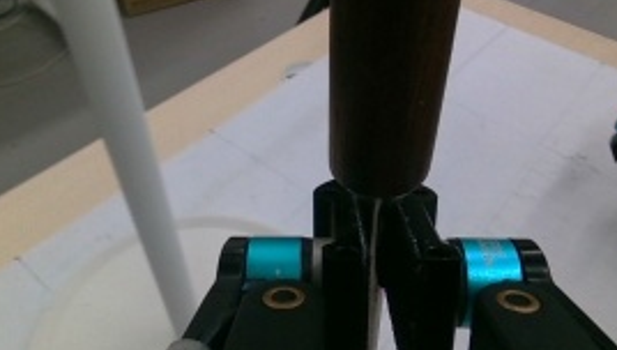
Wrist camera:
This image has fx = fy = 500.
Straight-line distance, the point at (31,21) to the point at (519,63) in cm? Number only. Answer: 187.2
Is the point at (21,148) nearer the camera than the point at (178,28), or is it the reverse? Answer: point at (21,148)
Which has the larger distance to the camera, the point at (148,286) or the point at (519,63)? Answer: point at (519,63)
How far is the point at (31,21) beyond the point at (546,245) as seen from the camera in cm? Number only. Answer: 148.8
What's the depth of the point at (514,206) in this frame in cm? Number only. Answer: 43.7
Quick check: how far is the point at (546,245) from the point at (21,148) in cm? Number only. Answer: 143.8
